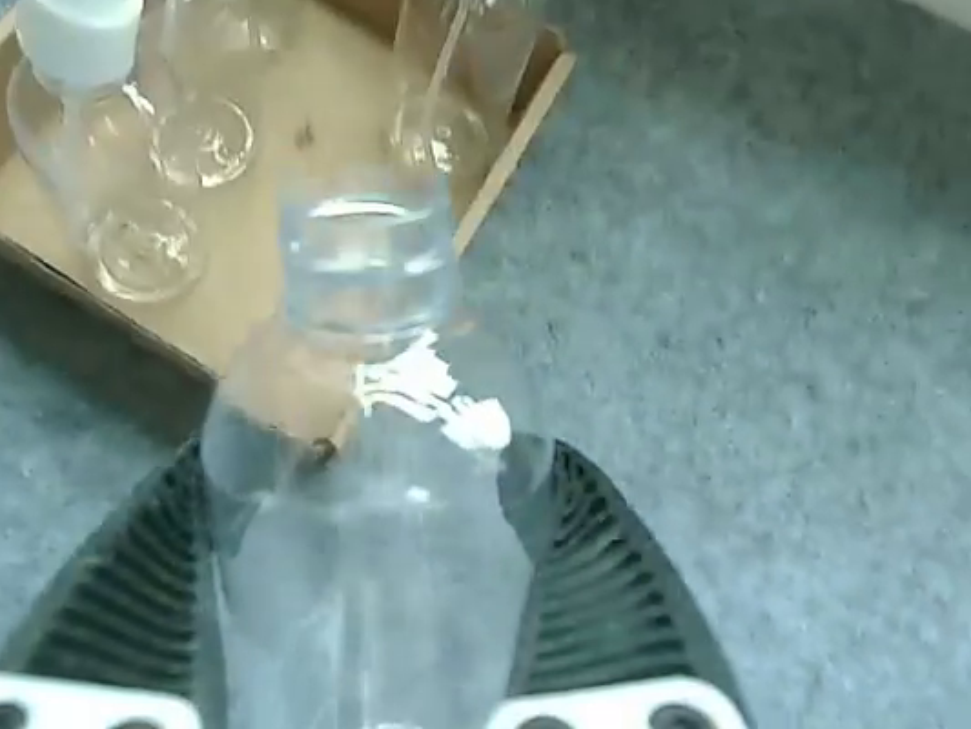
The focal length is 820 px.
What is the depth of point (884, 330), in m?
0.304
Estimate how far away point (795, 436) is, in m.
0.284
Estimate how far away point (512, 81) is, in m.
0.250
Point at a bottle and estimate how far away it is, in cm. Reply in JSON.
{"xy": [88, 110], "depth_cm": 18.2}
